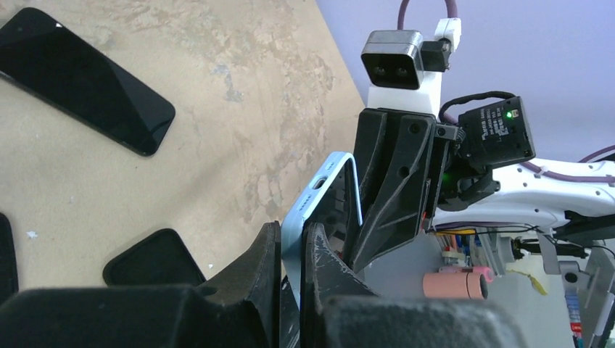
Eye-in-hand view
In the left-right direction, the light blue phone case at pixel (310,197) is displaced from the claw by 0.7 centimeters to the right.
